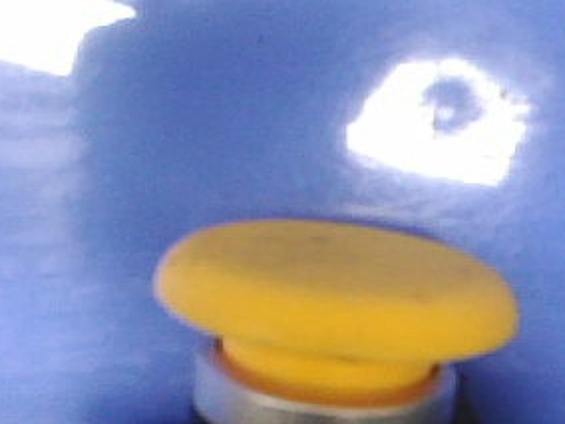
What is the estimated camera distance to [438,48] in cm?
12.3

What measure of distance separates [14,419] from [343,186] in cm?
5.3

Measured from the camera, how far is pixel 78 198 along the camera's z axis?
12.5 cm

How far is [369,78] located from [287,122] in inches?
0.45

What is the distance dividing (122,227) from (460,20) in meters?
0.050

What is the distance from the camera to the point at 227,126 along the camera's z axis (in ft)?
0.407

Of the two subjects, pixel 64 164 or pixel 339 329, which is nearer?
pixel 339 329

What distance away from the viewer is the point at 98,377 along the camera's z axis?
128 millimetres

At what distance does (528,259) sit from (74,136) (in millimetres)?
60

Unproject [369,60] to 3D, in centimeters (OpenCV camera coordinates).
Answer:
(1.1, -1.9, 12.3)

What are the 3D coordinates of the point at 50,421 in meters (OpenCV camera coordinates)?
(-0.031, 0.028, 0.129)

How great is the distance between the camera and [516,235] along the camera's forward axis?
0.412 ft

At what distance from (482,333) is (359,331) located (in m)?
0.016

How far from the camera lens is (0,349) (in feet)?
0.418

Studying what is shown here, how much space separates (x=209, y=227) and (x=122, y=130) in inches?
0.65

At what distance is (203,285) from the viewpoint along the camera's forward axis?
109 millimetres

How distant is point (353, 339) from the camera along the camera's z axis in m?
0.102

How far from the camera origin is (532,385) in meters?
0.128

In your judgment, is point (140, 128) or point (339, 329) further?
point (140, 128)

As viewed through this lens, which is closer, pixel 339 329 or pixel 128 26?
pixel 339 329

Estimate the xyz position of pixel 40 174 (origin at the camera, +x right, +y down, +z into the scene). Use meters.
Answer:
(-0.031, -0.005, 0.125)
